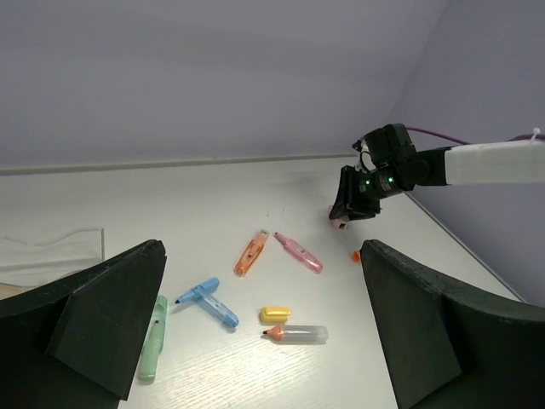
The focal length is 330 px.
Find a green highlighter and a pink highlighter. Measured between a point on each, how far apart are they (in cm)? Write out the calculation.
Green highlighter: pixel (152, 348), depth ≈ 43.2 cm
Pink highlighter: pixel (290, 244), depth ≈ 64.3 cm
Difference across the image ≈ 22.2 cm
Depth difference = 64.3 − 43.2 = 21.1 cm
Total distance = √(difference across the image² + depth difference²) = √(22.2² + 21.1²) = 30.6 cm
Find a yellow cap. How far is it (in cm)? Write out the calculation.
Position in the image: (271, 314)
Edge pixels: (260, 314), (289, 314)
Apparent span = 289 − 260 = 29 px
Actual span ≈ 4.6 cm
Distance = focal length × actual span / apparent span = 330 × 4.6 / 29 = 52.3 cm
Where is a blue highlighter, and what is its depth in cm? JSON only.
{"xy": [199, 294], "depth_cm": 49.9}
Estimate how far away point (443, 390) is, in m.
0.081
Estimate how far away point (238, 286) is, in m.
0.549
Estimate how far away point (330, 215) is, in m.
0.727
